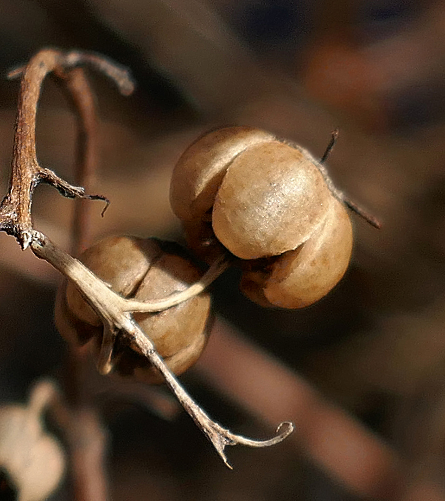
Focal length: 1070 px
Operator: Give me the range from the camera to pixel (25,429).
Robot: 6.1 centimetres.
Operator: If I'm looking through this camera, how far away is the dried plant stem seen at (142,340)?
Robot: 4.4 centimetres.
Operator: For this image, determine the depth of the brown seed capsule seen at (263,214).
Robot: 4.6 centimetres.
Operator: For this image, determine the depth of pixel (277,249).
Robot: 4.7 centimetres.
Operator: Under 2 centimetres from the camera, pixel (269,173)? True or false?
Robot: False.
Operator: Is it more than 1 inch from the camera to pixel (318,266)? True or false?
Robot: True.
